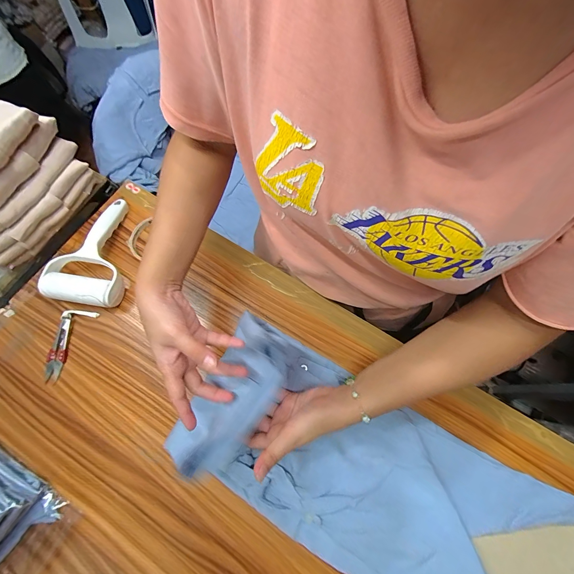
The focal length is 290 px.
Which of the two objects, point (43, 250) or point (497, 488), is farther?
point (43, 250)

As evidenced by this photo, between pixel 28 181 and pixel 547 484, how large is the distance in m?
0.812

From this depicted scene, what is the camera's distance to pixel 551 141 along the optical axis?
13.9 cm

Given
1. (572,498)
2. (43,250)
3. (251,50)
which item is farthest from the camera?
(43,250)

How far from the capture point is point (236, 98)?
0.231 m

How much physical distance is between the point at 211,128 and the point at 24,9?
1917 mm

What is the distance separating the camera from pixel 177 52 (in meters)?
0.247

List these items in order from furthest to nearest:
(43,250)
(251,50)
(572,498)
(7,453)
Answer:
1. (43,250)
2. (7,453)
3. (572,498)
4. (251,50)

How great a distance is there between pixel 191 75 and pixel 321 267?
0.762ft

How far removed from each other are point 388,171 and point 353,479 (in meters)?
0.356

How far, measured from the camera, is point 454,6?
5.25 inches

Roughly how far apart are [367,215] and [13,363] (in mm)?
550

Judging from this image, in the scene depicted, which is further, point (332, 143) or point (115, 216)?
point (115, 216)

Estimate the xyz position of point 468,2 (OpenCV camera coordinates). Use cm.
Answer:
(8.2, -12.9, 13.0)

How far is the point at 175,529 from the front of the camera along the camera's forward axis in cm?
36.8

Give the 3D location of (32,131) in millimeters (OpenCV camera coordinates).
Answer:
(-360, -221, 407)

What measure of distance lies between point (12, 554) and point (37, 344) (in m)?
0.261

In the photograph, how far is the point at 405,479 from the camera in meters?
0.357

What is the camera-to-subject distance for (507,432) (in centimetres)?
39.2

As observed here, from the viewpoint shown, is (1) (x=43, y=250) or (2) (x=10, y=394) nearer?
(2) (x=10, y=394)

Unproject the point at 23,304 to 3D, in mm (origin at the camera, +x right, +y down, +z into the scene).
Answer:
(-421, 28, 459)

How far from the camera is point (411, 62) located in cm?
15.0

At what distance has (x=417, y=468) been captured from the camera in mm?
362
